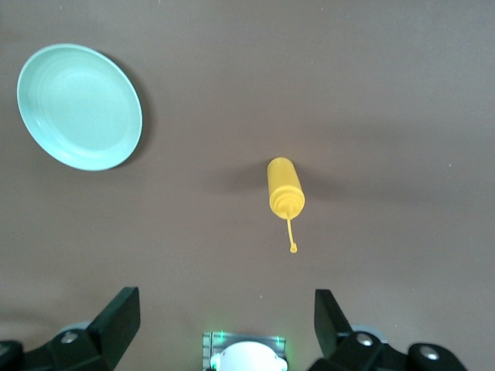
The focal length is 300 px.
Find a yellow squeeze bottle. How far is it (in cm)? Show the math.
Location: (284, 185)
Endpoints: (272, 210), (304, 198)
Size in the image = √((304 − 272)² + (210 − 198)²) = 34 px
Physical size ≈ 4.6 cm
Distance = focal length × physical size ÷ size in the image = 300 × 4.6 ÷ 34 = 40.6 cm
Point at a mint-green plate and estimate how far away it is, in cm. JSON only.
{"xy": [80, 107], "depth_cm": 49.5}
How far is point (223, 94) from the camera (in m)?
0.48
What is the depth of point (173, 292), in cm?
65.8
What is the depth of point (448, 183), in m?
0.54
